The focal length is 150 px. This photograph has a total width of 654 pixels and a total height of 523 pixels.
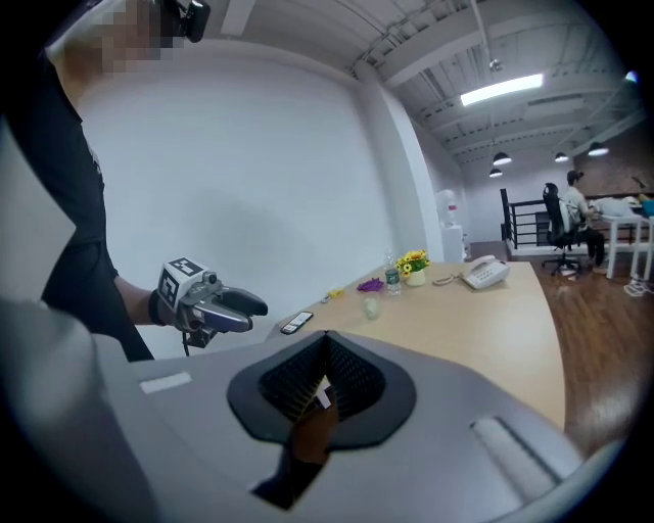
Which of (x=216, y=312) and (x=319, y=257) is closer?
(x=216, y=312)

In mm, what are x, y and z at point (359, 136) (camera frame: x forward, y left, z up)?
(1170, -278, 1097)

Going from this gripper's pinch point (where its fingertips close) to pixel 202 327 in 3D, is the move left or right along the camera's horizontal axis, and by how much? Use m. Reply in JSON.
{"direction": "left", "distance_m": 0.217}

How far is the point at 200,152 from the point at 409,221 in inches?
63.36

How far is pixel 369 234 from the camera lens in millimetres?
1192

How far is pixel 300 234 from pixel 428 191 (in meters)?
1.43

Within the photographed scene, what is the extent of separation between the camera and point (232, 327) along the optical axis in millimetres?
199

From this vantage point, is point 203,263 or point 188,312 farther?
point 203,263

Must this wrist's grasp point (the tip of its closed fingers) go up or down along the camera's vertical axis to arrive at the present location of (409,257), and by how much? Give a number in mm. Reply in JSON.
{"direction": "up", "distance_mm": 53}

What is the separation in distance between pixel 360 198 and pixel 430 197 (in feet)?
2.95

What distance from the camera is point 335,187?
1004 millimetres

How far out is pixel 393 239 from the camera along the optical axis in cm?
139.0

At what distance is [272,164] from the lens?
75.4cm

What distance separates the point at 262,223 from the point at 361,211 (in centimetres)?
73.6

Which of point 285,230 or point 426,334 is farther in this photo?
point 285,230

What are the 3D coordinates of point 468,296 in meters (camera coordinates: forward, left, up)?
(0.496, -0.575, -0.160)

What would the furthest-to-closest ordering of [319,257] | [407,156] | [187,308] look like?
[407,156] → [319,257] → [187,308]

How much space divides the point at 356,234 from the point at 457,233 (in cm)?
145.8

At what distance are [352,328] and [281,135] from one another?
1.11 metres

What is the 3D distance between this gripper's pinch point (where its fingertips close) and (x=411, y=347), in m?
0.43

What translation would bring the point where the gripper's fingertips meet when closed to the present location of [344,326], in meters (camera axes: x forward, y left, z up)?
(0.482, -0.073, -0.223)

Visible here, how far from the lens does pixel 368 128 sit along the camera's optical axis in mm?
1263

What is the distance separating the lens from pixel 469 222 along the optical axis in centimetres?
383.0

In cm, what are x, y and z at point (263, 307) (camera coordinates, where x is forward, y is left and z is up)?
(26.5, 12.0, -9.3)

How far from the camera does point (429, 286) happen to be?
68.7cm

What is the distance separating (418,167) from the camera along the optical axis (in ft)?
4.19

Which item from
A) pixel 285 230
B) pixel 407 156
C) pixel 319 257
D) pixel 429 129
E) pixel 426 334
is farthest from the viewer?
pixel 429 129
